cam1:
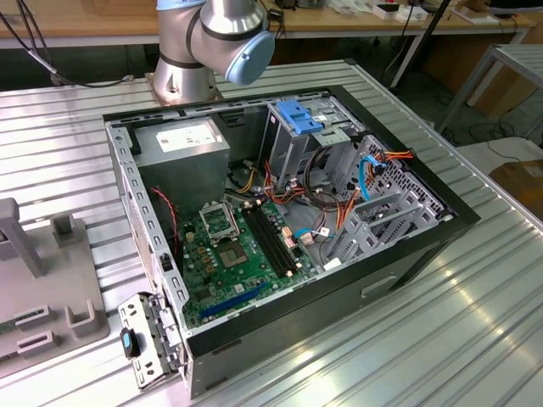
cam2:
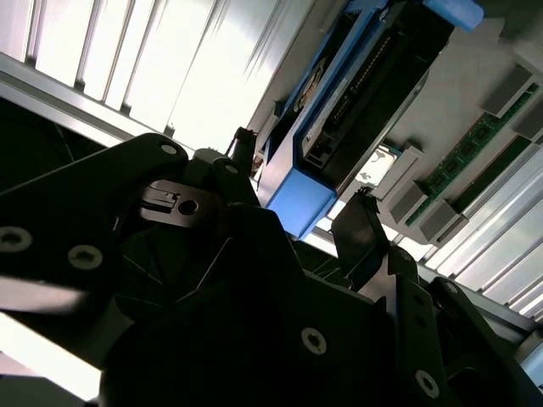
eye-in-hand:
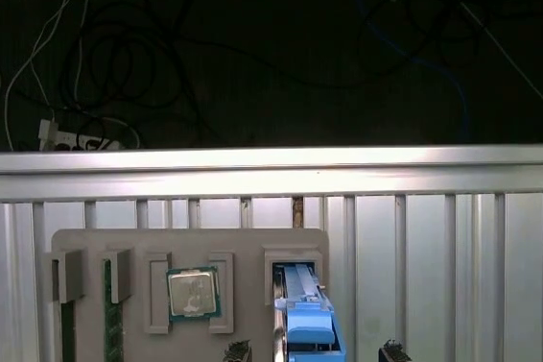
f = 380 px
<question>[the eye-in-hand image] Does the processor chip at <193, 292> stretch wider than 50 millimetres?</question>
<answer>Nope</answer>
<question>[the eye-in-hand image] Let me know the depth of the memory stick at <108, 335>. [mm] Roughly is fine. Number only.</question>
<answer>262</answer>
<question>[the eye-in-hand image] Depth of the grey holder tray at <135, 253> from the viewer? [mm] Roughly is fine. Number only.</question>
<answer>281</answer>
